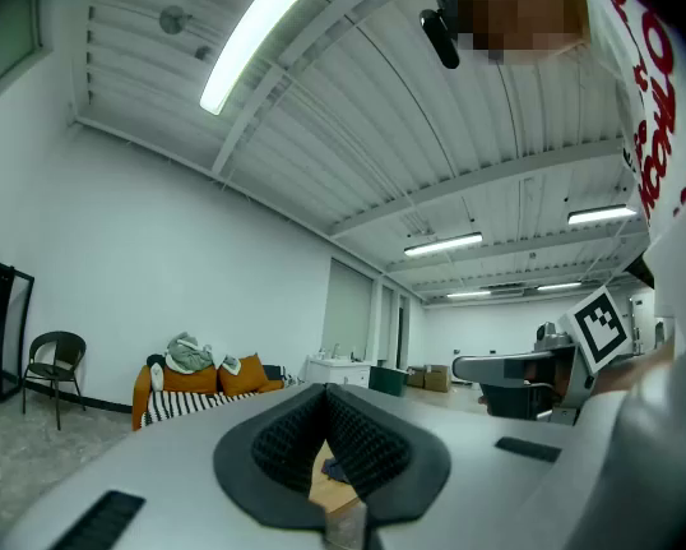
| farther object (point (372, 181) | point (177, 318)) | point (372, 181) |
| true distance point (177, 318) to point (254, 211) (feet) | 5.4 |
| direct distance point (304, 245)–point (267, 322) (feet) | 4.3 |
